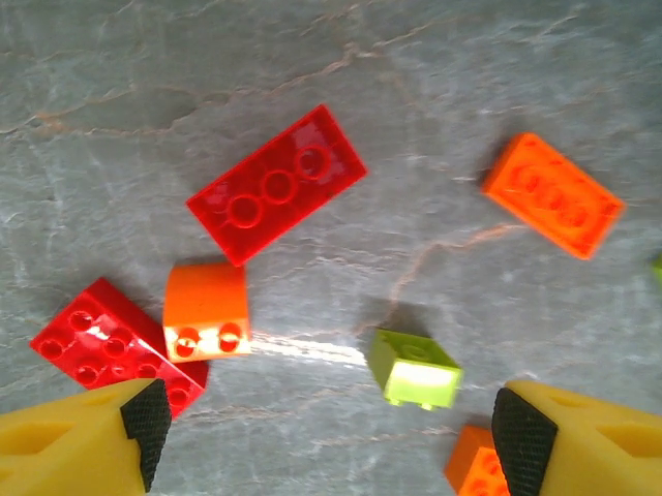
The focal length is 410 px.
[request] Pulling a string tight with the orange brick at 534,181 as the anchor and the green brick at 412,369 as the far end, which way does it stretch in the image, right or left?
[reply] left
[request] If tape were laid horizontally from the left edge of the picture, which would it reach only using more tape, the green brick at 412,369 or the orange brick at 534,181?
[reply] the orange brick
